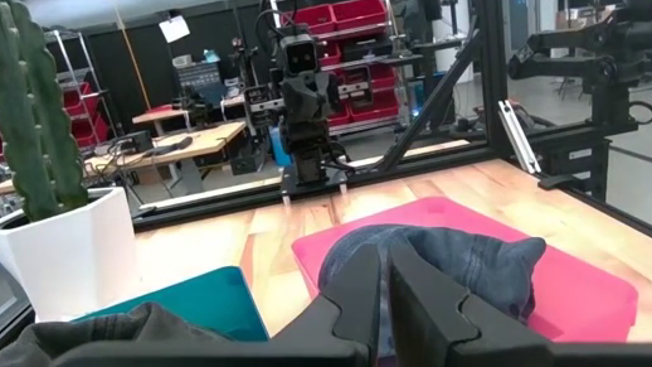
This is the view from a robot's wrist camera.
Operator: Which of these two is further from the camera: the surface at 461,197, the surface at 151,19?
Robot: surface at 151,19
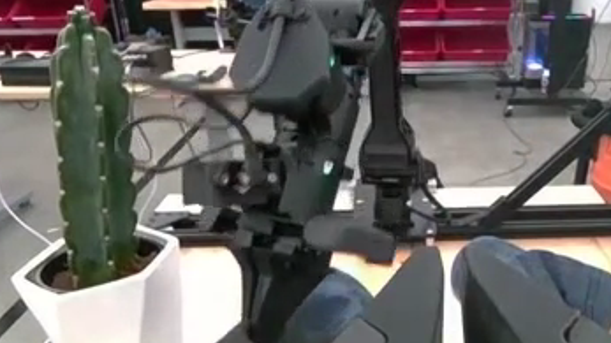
Operator: Which of these two is further from the camera: the surface at 434,218, the surface at 198,324?
Robot: surface at 434,218
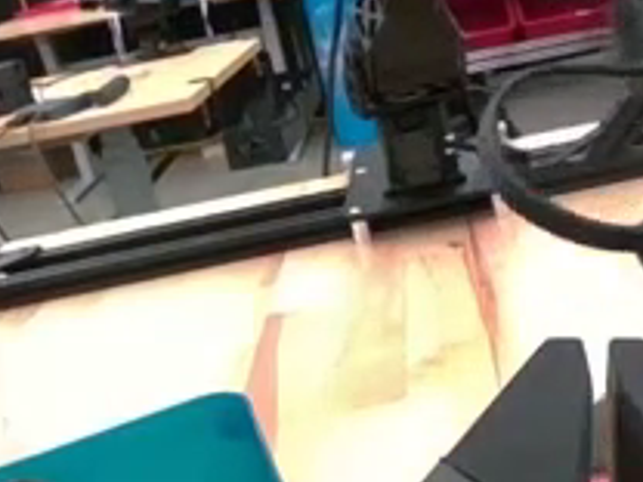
Operator: Which of these two is further from the camera: the surface at 400,465, the surface at 425,347?
Robot: surface at 425,347
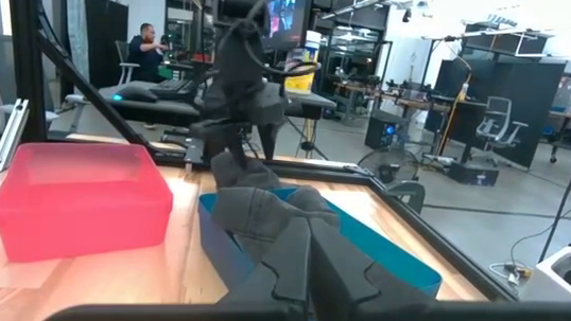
Operator: Which of these two is further from the camera: the surface at 444,5, the surface at 490,307?
Robot: surface at 444,5
